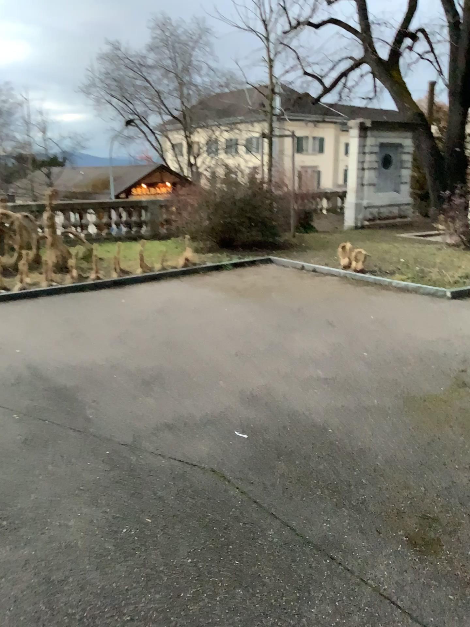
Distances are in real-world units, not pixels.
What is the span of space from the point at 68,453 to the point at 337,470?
57.2 inches

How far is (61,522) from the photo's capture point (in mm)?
2295

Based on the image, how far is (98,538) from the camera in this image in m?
2.18

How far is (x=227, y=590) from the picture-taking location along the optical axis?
192 centimetres

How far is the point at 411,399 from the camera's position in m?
3.45

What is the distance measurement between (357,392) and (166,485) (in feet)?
5.21

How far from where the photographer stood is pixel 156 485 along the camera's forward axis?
2559 millimetres

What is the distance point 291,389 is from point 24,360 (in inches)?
87.9

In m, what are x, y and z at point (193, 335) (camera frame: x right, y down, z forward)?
(-0.38, 0.27, 4.84)

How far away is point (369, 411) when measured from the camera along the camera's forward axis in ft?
10.8

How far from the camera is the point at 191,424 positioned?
3.19 meters

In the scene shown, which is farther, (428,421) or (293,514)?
(428,421)

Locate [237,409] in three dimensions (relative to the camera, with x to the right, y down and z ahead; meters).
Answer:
(0.02, 0.66, 3.38)

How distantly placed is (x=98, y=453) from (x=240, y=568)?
1.16m

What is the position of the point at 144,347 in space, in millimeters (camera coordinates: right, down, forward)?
(-781, 359, 4543)

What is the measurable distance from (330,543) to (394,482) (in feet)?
1.89

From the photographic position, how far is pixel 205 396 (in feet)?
11.7

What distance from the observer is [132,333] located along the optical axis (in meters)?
4.95

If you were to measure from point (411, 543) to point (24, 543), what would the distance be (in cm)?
160
